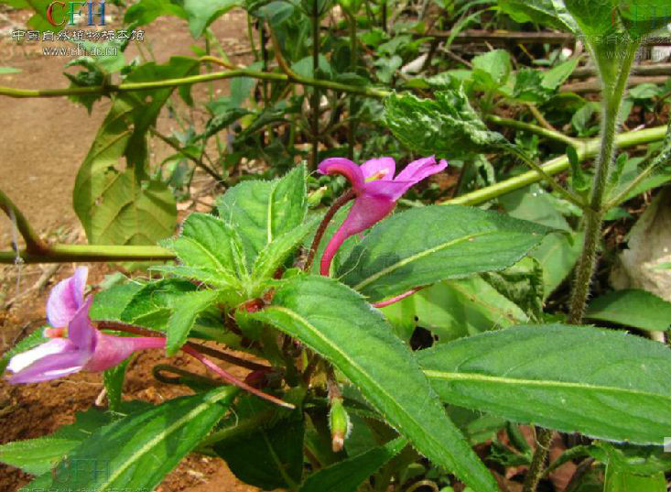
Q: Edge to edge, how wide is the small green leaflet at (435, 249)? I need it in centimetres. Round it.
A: 3cm
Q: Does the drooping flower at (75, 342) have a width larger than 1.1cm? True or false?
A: True
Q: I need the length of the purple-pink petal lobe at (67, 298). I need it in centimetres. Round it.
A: 2cm
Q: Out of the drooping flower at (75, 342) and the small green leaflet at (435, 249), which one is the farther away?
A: The small green leaflet
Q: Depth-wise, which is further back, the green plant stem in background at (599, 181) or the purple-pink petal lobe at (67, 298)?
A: The green plant stem in background
